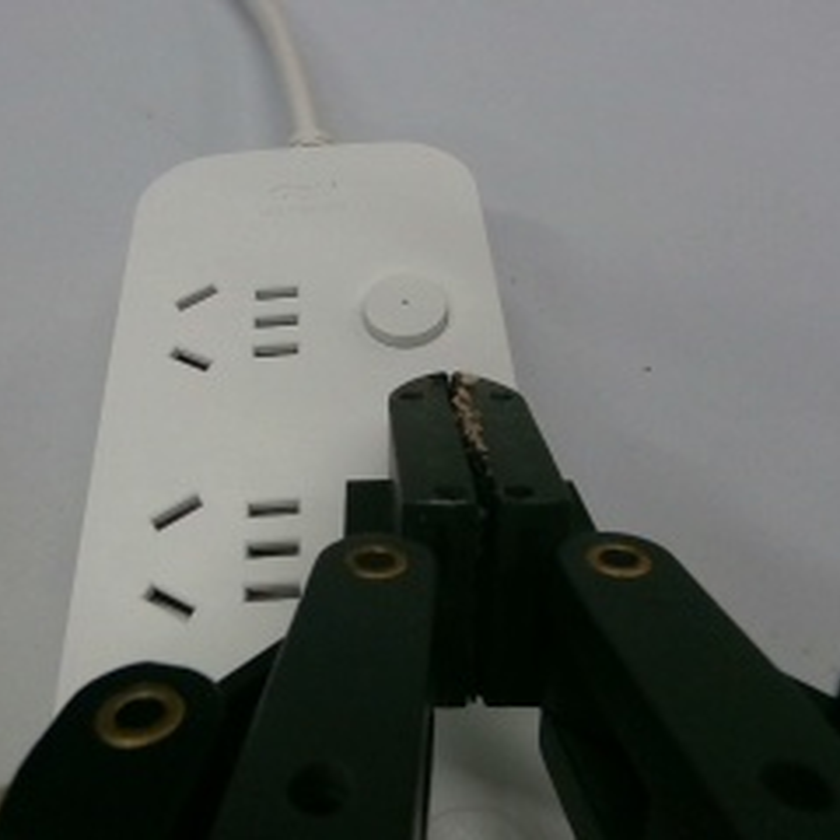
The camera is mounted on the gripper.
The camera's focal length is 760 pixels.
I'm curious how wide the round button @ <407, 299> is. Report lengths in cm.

Approximately 1.3 cm.

